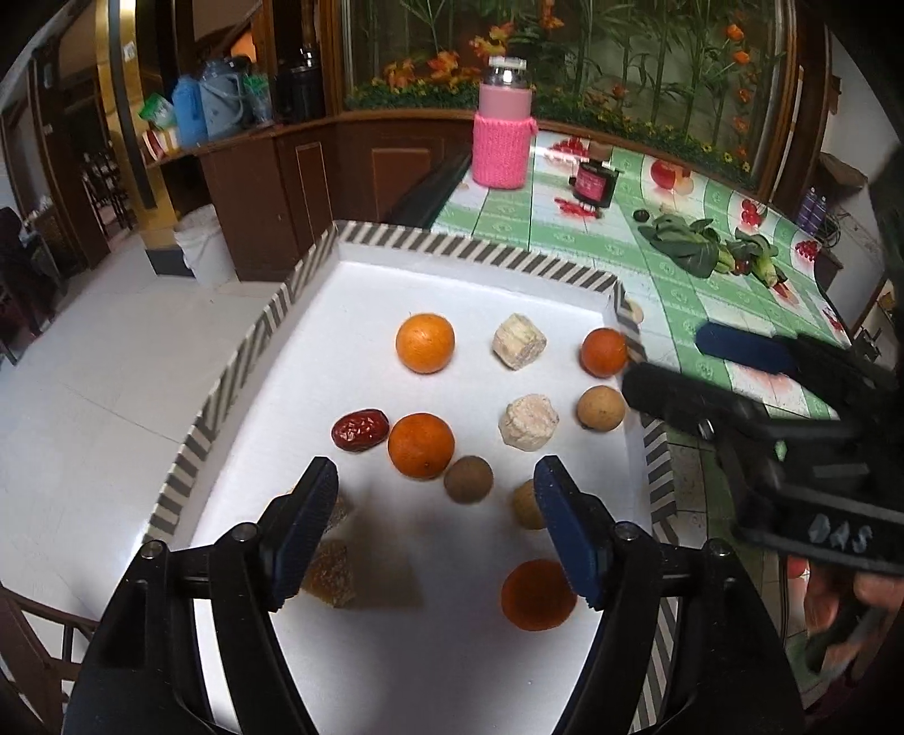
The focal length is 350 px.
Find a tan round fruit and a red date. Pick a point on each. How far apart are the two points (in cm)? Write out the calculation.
Tan round fruit: pixel (600, 406), depth ≈ 17.6 cm
Red date: pixel (362, 429), depth ≈ 16.3 cm
Offset across the image ≈ 12.6 cm
Depth offset = 17.6 − 16.3 = 1.3 cm
Straight-line distance = √(offset across the image² + depth offset²) = √(12.6² + 1.3²) = 12.7 cm
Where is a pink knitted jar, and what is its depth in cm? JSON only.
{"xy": [500, 141], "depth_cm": 36.8}
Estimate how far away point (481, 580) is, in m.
0.135
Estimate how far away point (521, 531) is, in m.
0.150
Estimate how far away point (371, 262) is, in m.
0.264
